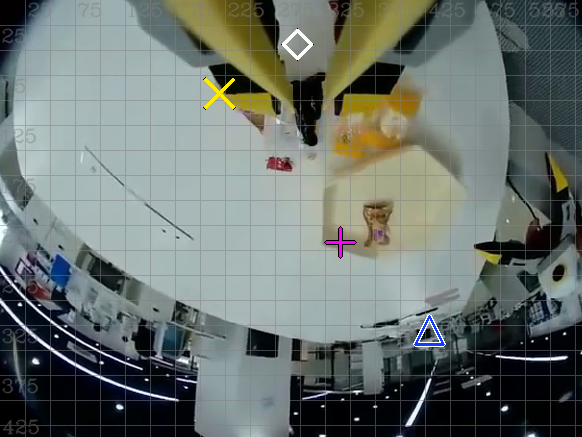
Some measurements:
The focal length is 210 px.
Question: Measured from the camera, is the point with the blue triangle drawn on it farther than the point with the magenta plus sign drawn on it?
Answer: Yes.

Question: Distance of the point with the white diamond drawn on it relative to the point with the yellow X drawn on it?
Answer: Taking depth into account, the point with the yellow X drawn on it and the point with the white diamond drawn on it are 92 mm apart.

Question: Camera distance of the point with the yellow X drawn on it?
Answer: The camera is separated from the point with the yellow X drawn on it by 181 mm.

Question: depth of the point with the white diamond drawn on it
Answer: The camera sees the point with the white diamond drawn on it at a depth of 142 mm.

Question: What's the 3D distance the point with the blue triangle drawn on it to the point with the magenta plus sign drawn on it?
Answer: The distance of the point with the blue triangle drawn on it from the point with the magenta plus sign drawn on it is about 5512 mm.

